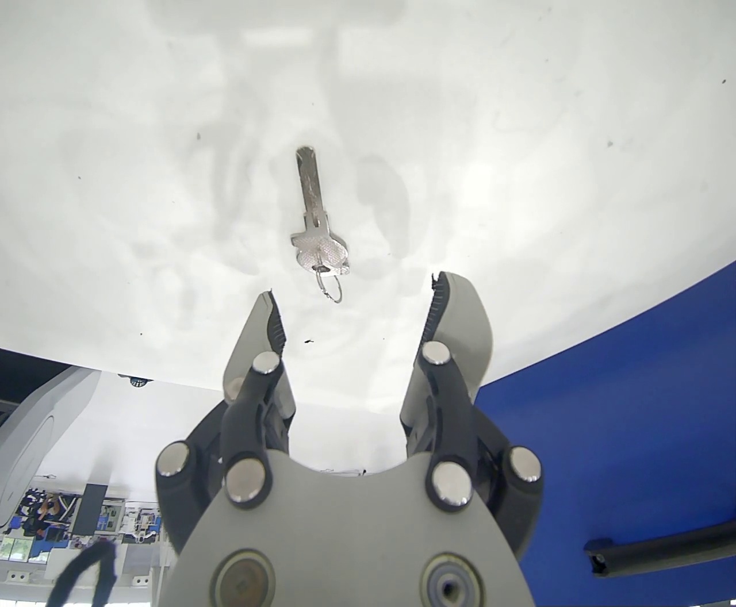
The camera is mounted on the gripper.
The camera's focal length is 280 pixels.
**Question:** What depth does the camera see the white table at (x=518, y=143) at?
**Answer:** 10.4 cm

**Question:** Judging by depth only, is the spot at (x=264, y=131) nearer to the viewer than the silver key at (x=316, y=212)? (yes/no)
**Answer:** yes

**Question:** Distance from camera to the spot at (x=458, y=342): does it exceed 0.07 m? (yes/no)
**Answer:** yes

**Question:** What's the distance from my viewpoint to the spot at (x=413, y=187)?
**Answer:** 11.5 cm

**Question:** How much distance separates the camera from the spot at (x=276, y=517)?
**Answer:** 5.3 cm

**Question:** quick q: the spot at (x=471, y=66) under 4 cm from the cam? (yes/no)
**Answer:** no

